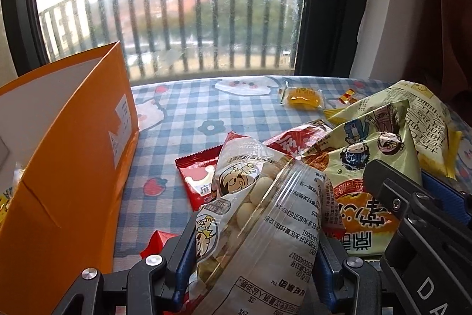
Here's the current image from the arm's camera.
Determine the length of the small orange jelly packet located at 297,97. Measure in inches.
2.5 inches
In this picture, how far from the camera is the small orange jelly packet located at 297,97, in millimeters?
300 millimeters
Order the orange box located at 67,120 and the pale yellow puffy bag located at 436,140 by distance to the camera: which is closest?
the orange box
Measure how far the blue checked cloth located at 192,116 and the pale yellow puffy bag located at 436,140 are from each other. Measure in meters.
0.276 meters
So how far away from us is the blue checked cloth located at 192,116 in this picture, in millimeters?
280 millimeters
